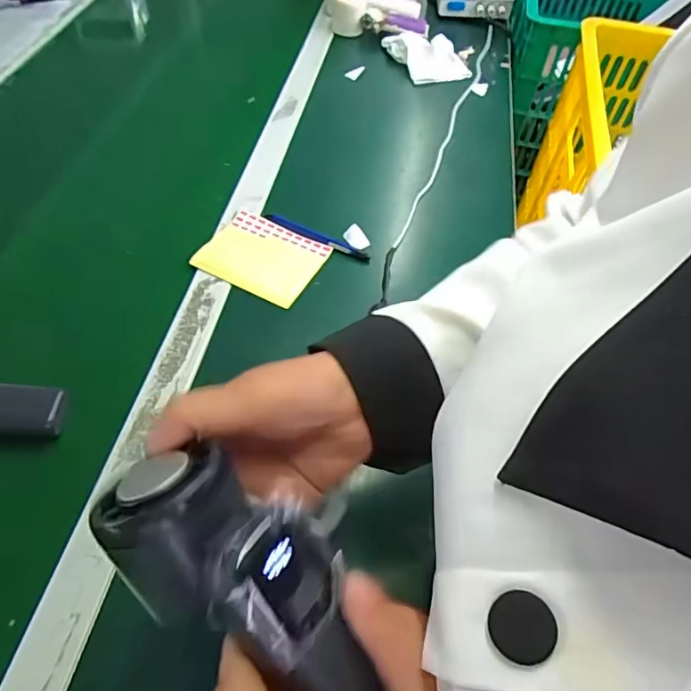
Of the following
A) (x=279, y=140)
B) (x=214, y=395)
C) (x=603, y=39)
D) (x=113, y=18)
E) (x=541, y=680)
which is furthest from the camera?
(x=113, y=18)

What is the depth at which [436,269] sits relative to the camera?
29.51 inches

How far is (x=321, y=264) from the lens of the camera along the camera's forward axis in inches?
22.08

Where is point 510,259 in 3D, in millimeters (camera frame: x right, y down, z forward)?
(98, -51, 305)

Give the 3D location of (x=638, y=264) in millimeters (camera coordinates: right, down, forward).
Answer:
(92, -26, 161)

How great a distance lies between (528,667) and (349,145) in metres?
0.643

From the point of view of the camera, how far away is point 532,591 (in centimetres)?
15.4

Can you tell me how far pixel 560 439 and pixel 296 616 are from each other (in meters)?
0.105

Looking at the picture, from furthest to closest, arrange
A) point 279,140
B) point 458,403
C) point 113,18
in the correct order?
point 113,18 → point 279,140 → point 458,403

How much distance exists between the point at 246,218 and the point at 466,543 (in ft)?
1.627

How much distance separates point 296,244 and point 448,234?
0.822ft

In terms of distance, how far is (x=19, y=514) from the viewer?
0.725m

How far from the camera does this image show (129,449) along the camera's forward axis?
1.390 ft

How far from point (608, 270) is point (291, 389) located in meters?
0.143

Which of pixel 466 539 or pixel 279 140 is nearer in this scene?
pixel 466 539

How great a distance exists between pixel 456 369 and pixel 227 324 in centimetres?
28.4

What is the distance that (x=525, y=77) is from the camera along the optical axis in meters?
0.873

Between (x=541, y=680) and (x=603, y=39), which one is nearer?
(x=541, y=680)

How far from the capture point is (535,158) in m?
0.985

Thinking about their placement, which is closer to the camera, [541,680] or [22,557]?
[541,680]

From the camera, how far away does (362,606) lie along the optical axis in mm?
179

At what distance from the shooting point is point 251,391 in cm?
23.7

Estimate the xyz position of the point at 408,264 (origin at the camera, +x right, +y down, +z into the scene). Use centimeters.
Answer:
(9.0, -11.7, 73.8)
